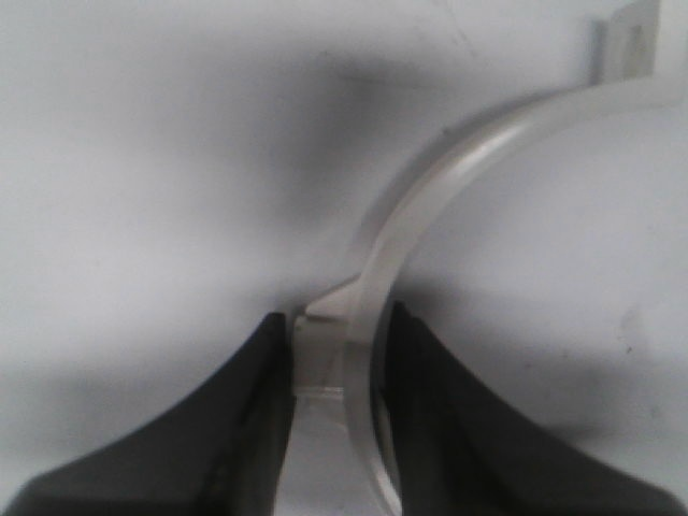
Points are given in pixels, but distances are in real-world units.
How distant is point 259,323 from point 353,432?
3.4cm

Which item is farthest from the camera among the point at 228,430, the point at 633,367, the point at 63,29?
the point at 633,367

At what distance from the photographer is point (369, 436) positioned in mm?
126

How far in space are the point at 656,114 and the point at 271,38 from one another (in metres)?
0.09

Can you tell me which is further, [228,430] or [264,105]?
[264,105]

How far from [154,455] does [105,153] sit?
0.07m

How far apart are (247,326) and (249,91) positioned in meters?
0.05

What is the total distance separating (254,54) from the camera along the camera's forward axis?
0.12 m

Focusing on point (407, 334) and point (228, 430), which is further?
point (407, 334)

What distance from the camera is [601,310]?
0.13 m

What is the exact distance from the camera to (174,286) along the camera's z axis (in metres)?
0.12

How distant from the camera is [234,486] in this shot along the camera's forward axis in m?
0.07

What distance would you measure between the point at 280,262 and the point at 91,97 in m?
0.05

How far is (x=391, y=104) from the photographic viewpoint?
120mm

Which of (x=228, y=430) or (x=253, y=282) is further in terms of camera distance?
(x=253, y=282)

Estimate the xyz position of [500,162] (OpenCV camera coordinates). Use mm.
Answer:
(36, -17, 124)

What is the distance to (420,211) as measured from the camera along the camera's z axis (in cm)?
11.9

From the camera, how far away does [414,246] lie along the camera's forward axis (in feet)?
0.40

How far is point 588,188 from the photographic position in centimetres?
12.8

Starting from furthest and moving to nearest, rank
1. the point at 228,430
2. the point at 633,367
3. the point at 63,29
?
1. the point at 633,367
2. the point at 63,29
3. the point at 228,430

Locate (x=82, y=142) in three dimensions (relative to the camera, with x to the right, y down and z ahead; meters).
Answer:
(-0.056, -0.020, 0.114)

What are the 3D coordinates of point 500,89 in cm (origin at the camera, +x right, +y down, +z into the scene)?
(3.5, -3.3, 12.1)

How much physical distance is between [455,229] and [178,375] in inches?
2.90
